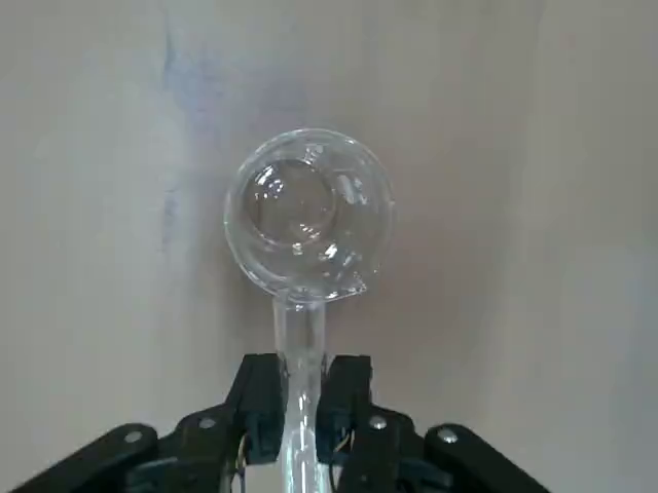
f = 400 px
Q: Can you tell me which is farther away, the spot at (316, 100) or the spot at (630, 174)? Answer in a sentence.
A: Seen from the camera, of the spot at (316, 100) and the spot at (630, 174) the further one is the spot at (630, 174).
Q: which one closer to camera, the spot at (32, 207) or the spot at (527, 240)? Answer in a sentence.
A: Of the spot at (32, 207) and the spot at (527, 240), nearest the camera position is the spot at (32, 207).
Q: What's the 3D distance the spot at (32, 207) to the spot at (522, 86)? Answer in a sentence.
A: The distance from the spot at (32, 207) to the spot at (522, 86) is 13.2in.
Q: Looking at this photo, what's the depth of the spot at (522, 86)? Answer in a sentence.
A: In camera coordinates, the spot at (522, 86) has a depth of 11.2in.
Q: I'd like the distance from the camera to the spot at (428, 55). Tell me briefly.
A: The spot at (428, 55) sits 10.6in from the camera.
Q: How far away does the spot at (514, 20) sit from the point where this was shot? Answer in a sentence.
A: The z-distance from the camera to the spot at (514, 20) is 10.8in.
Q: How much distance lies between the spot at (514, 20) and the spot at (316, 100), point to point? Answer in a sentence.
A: The real-world distance between the spot at (514, 20) and the spot at (316, 100) is approximately 6.0in.
